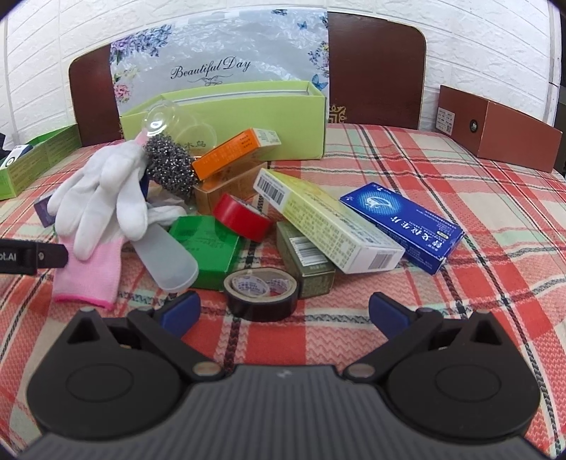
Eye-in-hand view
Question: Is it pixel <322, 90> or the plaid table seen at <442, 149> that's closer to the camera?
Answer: The plaid table seen at <442, 149>

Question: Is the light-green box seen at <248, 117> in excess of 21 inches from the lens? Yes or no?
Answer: No

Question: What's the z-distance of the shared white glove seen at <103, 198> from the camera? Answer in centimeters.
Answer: 17.0 centimeters

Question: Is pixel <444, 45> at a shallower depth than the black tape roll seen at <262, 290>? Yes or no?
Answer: No

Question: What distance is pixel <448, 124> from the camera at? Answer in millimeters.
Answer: 436 millimeters

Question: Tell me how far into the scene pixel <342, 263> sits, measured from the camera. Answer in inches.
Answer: 5.9 inches

